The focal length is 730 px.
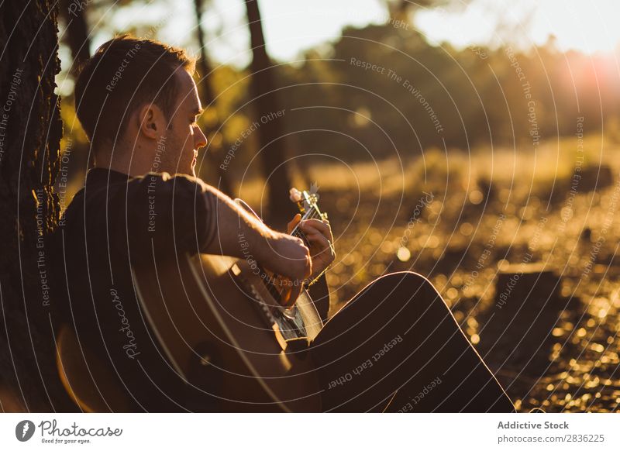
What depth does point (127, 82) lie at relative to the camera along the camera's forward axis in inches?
99.3

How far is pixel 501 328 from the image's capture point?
5.52 metres

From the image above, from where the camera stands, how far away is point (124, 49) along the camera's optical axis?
8.45ft

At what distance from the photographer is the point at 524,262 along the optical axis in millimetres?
8320

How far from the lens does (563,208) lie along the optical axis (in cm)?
1199

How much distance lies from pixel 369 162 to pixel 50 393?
36551 mm

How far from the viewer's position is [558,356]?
15.4 ft

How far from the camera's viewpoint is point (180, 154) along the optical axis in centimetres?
267

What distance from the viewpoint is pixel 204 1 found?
10.9m

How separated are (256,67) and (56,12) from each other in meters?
6.53

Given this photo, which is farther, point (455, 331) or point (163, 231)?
point (455, 331)

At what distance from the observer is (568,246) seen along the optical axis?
8758mm

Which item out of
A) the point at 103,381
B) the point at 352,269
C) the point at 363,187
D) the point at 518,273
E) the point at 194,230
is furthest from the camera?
the point at 363,187

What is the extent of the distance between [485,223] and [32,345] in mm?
9770

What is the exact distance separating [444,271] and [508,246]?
1.68 m

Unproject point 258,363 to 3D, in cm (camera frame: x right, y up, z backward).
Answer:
(-17, -46, -243)

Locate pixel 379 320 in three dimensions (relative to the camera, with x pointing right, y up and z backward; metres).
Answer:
(0.26, -0.35, -2.71)

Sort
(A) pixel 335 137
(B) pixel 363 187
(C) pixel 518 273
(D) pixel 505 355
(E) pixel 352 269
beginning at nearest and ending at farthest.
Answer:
(D) pixel 505 355 → (C) pixel 518 273 → (E) pixel 352 269 → (B) pixel 363 187 → (A) pixel 335 137

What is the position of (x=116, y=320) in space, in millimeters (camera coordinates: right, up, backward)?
(-637, -313, -2400)

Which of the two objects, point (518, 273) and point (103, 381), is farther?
point (518, 273)

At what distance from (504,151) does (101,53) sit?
31168 mm

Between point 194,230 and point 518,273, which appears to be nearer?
point 194,230

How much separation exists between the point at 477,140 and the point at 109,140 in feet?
143
